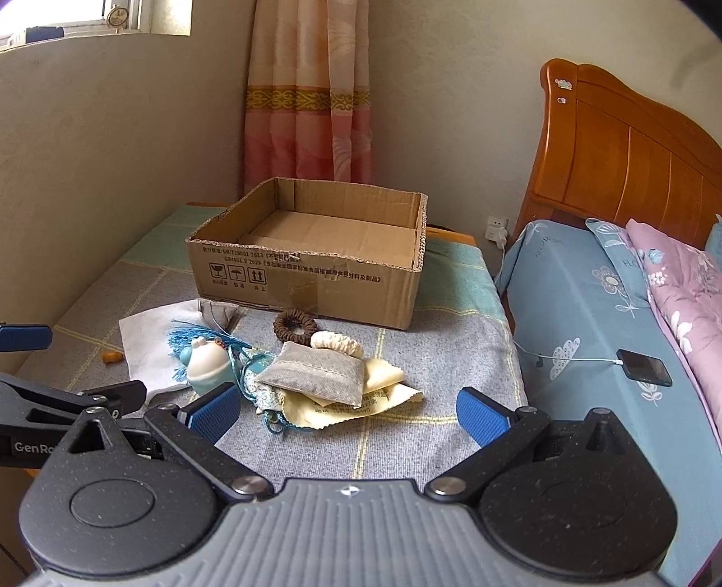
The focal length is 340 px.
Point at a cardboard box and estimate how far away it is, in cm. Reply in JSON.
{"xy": [244, 258], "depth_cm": 33.3}
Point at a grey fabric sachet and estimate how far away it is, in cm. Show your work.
Position in the image: (332, 375)
Opposite edges: (274, 360), (363, 384)
Size in pixels = √((363 - 274)² + (384 - 360)²) = 92 px
True size ≈ 7.7 cm
Depth = focal length × true size / size in pixels = 340 × 7.7 / 92 = 28.5 cm
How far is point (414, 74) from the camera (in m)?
0.963
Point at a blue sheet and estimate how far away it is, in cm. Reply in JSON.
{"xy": [567, 310], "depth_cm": 70.6}
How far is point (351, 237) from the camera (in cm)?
49.0
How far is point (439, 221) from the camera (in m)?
1.299
